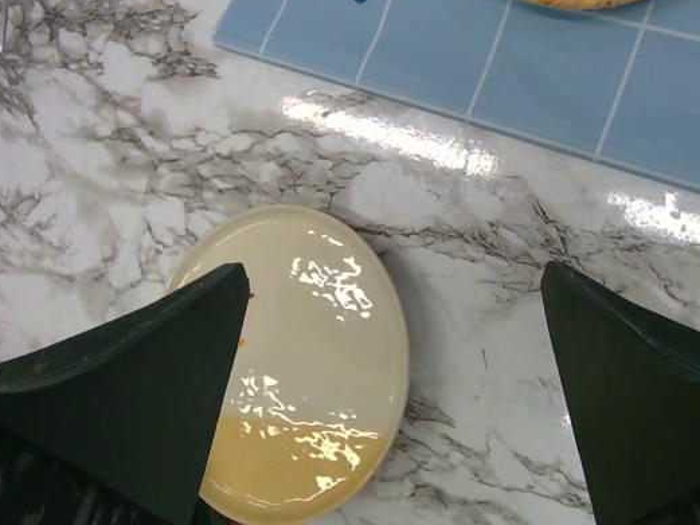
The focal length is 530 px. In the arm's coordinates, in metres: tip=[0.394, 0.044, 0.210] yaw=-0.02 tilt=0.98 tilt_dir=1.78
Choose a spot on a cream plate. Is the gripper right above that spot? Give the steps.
Cream plate: pixel (316, 396)
Where the gripper would land: (504, 257)
Gap right in the picture: about -0.124 m
Gap up in the picture: about -0.093 m
Picture right, in the arm's axes = (cos(yaw), sin(yaw)) = (cos(-0.02), sin(-0.02)) = (1.000, -0.020)
Picture up, in the arm's axes = (-sin(yaw), cos(yaw)) = (0.020, 1.000)
Move = gap right * picture right + gap up * picture up = -0.124 * (1.000, -0.020) + (-0.093) * (0.020, 1.000) = (-0.126, -0.091) m
Goal = tip + move = (0.394, 0.044) + (-0.126, -0.091) = (0.268, -0.047) m
Length of the move = sqrt((-0.126)^2 + (-0.091)^2) = 0.155 m
Lined up (within 0.02 m)? 0.155 >= 0.02, so no
